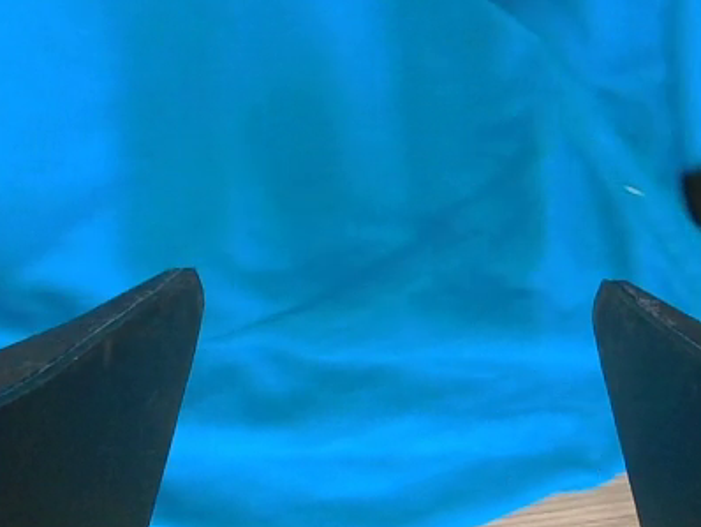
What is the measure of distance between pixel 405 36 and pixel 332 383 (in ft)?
0.33

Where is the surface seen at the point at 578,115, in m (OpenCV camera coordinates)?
(0.062, -0.040, 0.181)

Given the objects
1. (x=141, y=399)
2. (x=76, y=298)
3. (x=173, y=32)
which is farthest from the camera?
(x=76, y=298)

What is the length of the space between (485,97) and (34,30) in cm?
11.9

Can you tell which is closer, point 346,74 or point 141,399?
point 141,399

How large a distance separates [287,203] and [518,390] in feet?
0.29

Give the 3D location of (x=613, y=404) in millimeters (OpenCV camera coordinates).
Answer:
(53, 28, 136)

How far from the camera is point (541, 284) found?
193 millimetres

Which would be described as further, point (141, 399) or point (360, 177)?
point (360, 177)

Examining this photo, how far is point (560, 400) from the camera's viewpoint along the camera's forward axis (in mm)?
207

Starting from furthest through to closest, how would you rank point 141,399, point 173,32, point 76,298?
1. point 76,298
2. point 173,32
3. point 141,399

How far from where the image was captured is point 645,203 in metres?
0.19

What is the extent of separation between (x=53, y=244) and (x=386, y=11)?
4.41 inches

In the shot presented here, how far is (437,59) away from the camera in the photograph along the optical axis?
0.18 m

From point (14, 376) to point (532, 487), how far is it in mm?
170

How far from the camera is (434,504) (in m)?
0.22

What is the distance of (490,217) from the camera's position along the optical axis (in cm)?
18.9

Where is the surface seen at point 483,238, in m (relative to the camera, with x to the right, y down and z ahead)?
(0.037, -0.007, 0.191)

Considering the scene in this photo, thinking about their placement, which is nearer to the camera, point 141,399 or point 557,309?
point 141,399

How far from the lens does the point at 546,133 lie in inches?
7.19

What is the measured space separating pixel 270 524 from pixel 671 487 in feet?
0.49

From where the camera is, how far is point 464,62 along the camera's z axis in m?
0.18

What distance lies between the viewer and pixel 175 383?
142 mm
